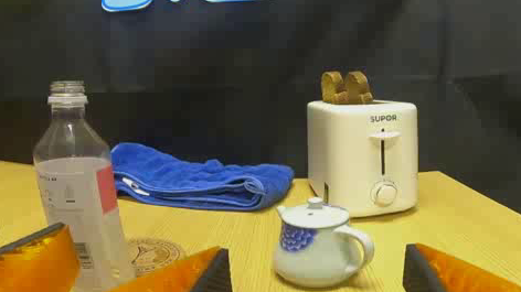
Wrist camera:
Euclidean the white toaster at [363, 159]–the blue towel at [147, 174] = 378mm
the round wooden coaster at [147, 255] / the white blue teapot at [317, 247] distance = 194mm
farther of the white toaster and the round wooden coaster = The white toaster
